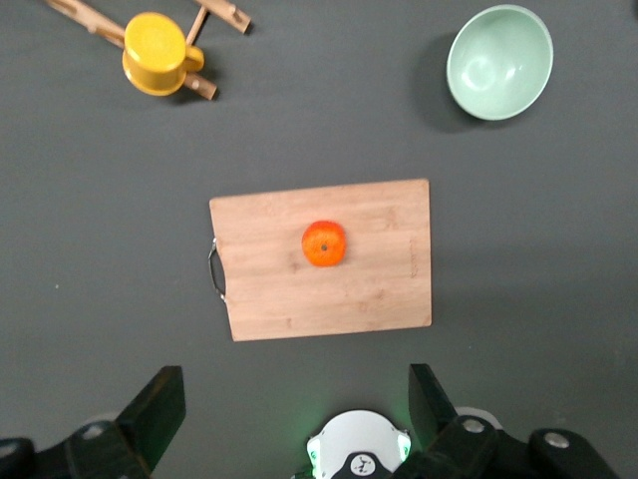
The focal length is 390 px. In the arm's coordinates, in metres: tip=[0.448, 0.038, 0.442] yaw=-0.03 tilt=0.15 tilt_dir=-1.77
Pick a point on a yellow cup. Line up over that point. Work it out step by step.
Yellow cup: at (158, 59)
Going straight down, the gripper lands at: (321, 219)
Offset right in the picture: about -0.184 m
Offset up in the picture: about 0.207 m
Picture right, in the arm's axes = (cos(yaw), sin(yaw)) = (cos(-0.03), sin(-0.03)) = (1.000, -0.030)
Picture up, in the arm's axes = (-sin(yaw), cos(yaw)) = (0.030, 1.000)
Move = offset right * picture right + offset up * picture up = -0.184 * (1.000, -0.030) + 0.207 * (0.030, 1.000) = (-0.178, 0.213) m
Target = tip + move = (0.448, 0.038) + (-0.178, 0.213) = (0.270, 0.251) m
Length of the move = sqrt((-0.178)^2 + 0.213^2) = 0.278 m
Lined up to begin with (within 0.02 m)? 0.278 >= 0.02, so no
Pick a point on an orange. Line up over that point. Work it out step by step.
Orange: at (324, 237)
Going straight down, the gripper lands at: (321, 219)
Offset right in the picture: about 0.004 m
Offset up in the picture: about -0.018 m
Picture right, in the arm's axes = (cos(yaw), sin(yaw)) = (cos(-0.03), sin(-0.03)) = (1.000, -0.030)
Picture up, in the arm's axes = (-sin(yaw), cos(yaw)) = (0.030, 1.000)
Move = offset right * picture right + offset up * picture up = 0.004 * (1.000, -0.030) + (-0.018) * (0.030, 1.000) = (0.003, -0.018) m
Target = tip + move = (0.448, 0.038) + (0.003, -0.018) = (0.451, 0.020) m
Length of the move = sqrt(0.003^2 + (-0.018)^2) = 0.018 m
Lined up to begin with (within 0.02 m)? 0.018 < 0.02, so yes
